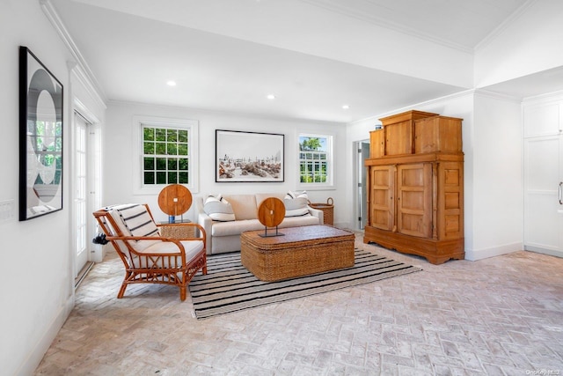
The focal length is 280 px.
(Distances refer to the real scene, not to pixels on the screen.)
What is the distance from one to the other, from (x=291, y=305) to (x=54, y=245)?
207 centimetres

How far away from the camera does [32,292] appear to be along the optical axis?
6.05ft

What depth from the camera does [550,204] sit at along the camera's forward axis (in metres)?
4.32

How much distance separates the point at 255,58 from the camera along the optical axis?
312 centimetres

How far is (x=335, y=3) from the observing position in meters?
3.04

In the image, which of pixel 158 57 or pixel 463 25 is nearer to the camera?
pixel 158 57

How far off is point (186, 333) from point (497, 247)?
15.2 ft

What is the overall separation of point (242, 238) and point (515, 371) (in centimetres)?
286

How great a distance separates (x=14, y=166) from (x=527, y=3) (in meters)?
5.36

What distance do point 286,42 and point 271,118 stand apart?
3.05 meters

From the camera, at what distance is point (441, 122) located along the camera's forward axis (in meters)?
4.03

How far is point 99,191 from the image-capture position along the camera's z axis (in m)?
4.26

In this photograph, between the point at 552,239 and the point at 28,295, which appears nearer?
the point at 28,295

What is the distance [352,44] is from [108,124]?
4.02 metres

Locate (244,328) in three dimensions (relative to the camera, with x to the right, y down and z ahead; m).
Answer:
(-0.29, 1.13, 2.27)

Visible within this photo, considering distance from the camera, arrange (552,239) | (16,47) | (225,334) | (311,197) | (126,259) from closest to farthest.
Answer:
1. (16,47)
2. (225,334)
3. (126,259)
4. (552,239)
5. (311,197)

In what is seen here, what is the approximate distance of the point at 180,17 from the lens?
2.45 metres

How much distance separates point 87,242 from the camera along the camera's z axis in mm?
4016

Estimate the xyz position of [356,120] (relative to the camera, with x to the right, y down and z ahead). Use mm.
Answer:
(1676, -1509, 6285)

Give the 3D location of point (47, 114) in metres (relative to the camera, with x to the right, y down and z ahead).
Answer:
(-1.67, -0.52, 2.00)

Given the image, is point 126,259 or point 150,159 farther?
point 150,159

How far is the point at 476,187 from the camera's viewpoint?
417 centimetres

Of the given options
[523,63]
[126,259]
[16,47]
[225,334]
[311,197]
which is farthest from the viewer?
[311,197]
